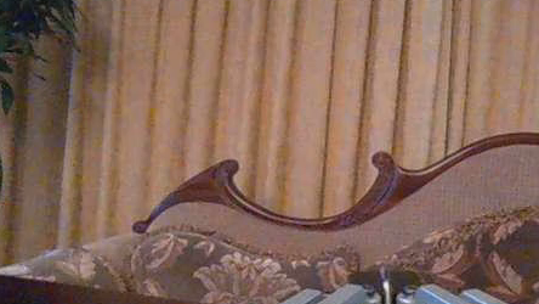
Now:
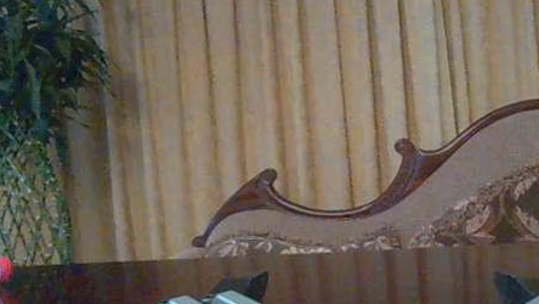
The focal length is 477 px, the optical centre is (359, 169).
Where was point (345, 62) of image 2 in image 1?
[338, 57]
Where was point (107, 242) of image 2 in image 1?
[51, 207]
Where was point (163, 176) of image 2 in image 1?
[122, 147]
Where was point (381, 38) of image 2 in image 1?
[381, 37]
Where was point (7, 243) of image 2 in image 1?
out of view
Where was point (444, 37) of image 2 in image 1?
[449, 48]
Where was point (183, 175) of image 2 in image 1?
[145, 149]
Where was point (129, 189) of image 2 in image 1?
[83, 154]
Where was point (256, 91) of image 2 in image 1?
[237, 72]
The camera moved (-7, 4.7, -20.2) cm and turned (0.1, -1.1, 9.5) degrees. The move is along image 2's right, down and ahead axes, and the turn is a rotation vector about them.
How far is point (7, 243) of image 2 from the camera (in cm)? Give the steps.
Match in image 1: out of view, so can't triangulate
Estimated depth: about 200.6 cm
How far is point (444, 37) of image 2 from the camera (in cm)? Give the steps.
Match in image 1: (449, 48)
Lens distortion: small
Corrected for the turn = (449, 48) rotated by (-0.1, 1.1, -9.5) degrees = (437, 34)
Shift in x = 437 - 444 = -7 px, too small to triangulate
Estimated depth: about 231.3 cm
